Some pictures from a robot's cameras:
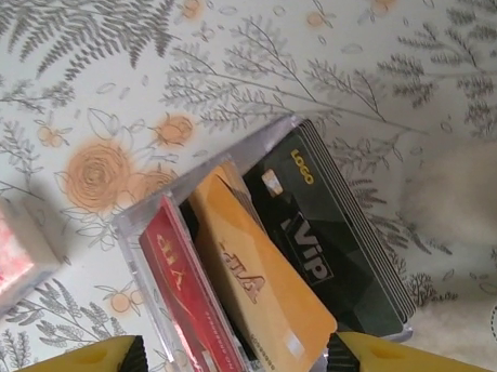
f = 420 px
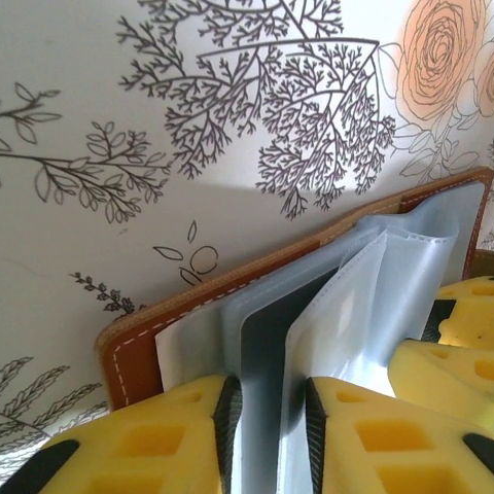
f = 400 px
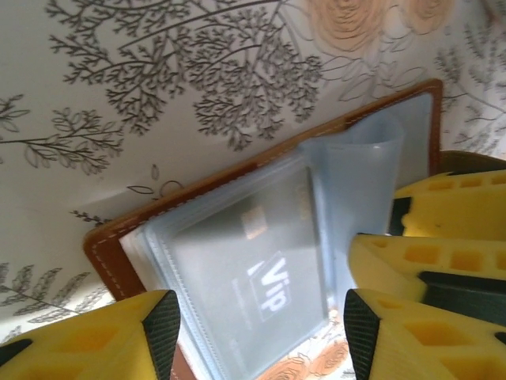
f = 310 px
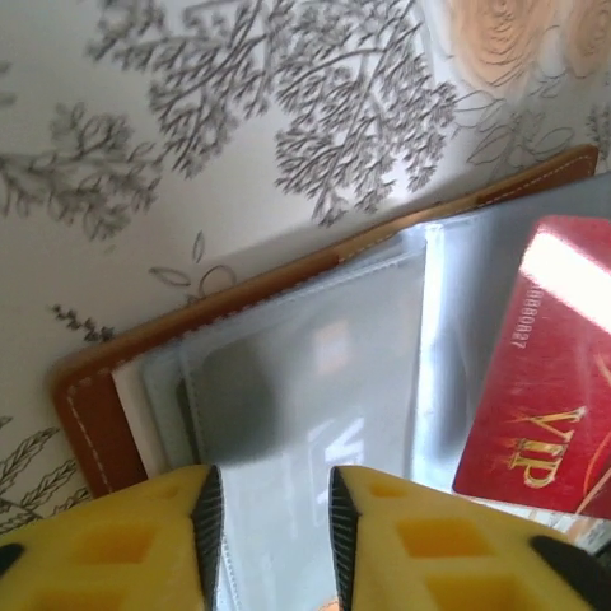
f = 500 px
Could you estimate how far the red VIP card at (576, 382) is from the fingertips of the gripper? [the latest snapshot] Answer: 2.9 inches
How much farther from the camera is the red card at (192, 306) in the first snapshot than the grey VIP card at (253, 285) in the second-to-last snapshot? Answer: 3.3 inches
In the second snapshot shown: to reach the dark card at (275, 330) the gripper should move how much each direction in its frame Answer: Right by 0.0 inches, then up by 0.5 inches, then forward by 0.4 inches
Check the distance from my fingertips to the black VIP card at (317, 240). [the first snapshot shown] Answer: 3.5 inches
